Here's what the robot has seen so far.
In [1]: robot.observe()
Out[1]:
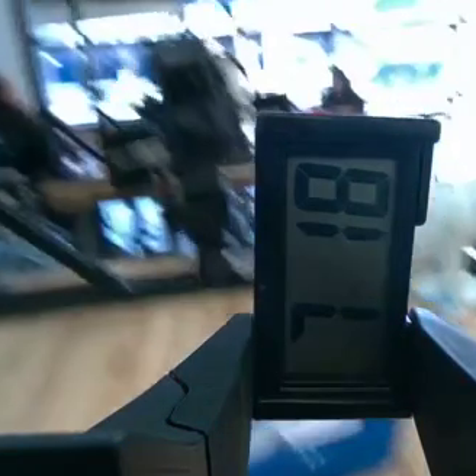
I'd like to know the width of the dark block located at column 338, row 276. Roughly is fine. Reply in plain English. 0.03 meters or so.
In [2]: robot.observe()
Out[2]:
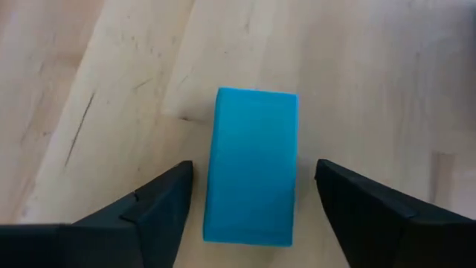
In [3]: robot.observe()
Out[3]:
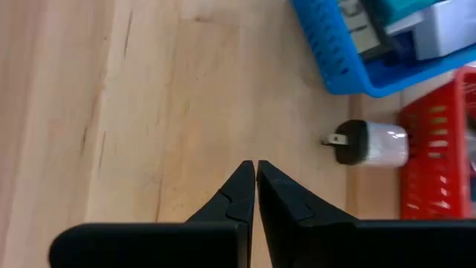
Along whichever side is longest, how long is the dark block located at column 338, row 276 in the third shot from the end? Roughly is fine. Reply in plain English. My estimate is 0.06 meters.
